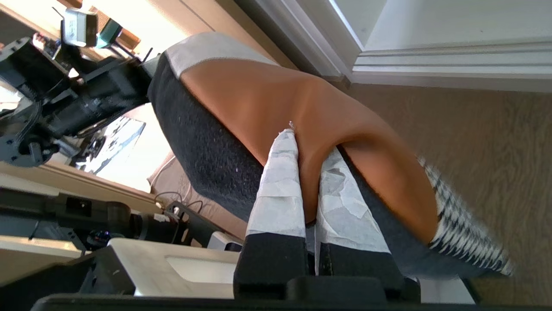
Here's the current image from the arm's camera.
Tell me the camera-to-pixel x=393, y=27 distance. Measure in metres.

0.962 m

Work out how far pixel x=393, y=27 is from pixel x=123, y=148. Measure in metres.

2.284 m

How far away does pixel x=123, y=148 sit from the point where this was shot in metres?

2.395 m

